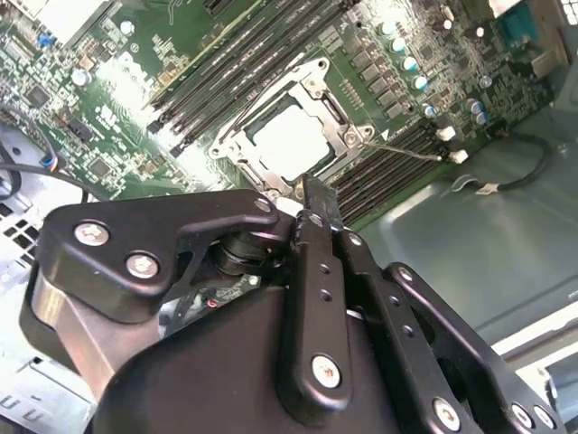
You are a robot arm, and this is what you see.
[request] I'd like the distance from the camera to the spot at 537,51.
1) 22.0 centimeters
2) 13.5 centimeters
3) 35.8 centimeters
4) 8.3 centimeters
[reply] 1
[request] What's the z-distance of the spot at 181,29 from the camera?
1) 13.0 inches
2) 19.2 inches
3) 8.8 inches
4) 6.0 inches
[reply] 3
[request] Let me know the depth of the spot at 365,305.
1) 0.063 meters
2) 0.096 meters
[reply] 2
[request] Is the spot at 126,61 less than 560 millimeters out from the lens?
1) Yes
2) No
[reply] 1
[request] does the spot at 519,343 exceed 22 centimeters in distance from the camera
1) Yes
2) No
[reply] 2
